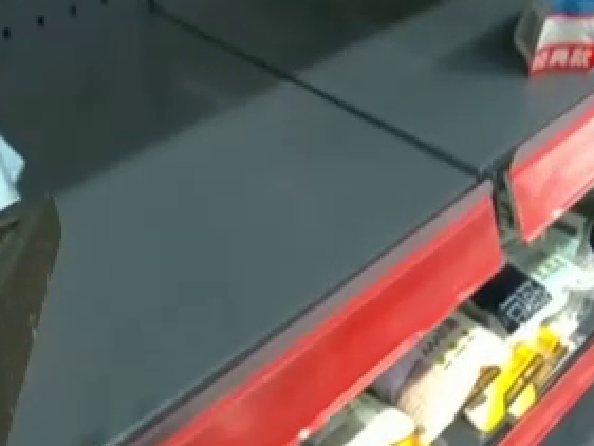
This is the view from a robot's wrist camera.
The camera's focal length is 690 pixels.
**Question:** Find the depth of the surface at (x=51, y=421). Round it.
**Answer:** In camera coordinates, the surface at (x=51, y=421) has a depth of 0.24 m.

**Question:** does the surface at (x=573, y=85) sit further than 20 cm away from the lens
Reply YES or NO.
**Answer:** YES

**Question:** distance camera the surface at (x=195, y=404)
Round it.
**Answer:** In this image, the depth of the surface at (x=195, y=404) is roughly 0.25 m.

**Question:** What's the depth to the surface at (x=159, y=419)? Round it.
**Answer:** Measured from the camera, the surface at (x=159, y=419) is 0.24 m away.

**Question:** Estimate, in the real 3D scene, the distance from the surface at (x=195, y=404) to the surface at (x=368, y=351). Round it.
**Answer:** The segment joining the surface at (x=195, y=404) and the surface at (x=368, y=351) has a length of 0.09 m.

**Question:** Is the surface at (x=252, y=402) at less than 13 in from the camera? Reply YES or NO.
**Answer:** YES

